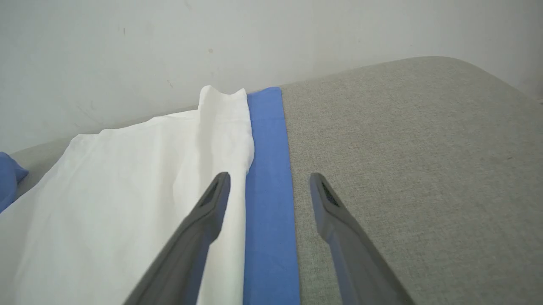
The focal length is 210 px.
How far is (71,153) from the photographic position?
0.342 meters

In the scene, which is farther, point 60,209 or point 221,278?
point 60,209

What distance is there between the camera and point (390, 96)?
0.274 meters

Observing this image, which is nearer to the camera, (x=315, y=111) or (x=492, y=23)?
(x=315, y=111)

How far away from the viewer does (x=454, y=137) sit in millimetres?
204

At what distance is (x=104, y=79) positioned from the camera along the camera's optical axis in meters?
0.480

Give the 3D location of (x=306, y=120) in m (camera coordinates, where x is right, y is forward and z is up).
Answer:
(0.047, 0.266, 0.040)

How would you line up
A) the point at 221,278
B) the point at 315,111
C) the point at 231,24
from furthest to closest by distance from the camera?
the point at 231,24 → the point at 315,111 → the point at 221,278

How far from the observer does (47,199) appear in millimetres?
259

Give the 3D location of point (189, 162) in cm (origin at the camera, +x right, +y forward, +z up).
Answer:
(-9.2, 23.9, -1.2)

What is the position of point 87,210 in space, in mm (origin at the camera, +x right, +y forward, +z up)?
(-201, 224, -65)

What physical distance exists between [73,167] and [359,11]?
57.5cm

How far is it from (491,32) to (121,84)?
87.6 centimetres

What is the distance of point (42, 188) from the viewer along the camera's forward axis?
281mm

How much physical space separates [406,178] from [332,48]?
1.242 ft

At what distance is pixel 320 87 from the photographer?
331 millimetres

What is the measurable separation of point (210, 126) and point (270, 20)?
0.918ft

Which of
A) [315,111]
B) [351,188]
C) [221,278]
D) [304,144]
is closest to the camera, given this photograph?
[221,278]

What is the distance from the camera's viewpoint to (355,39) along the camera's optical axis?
0.450 meters

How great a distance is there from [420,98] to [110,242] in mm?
378

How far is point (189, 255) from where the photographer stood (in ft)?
0.221

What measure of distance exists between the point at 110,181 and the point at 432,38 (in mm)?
663
